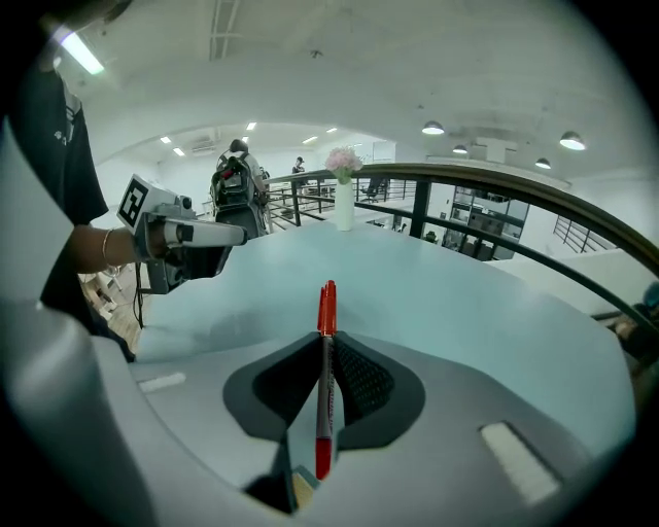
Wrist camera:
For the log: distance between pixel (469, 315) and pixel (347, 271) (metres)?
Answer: 0.265
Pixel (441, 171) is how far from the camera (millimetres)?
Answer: 495
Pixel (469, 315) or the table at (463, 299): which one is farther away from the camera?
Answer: table at (463, 299)
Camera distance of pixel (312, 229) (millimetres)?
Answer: 650
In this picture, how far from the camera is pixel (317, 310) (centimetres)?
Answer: 26.3
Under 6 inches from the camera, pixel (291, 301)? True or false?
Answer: false
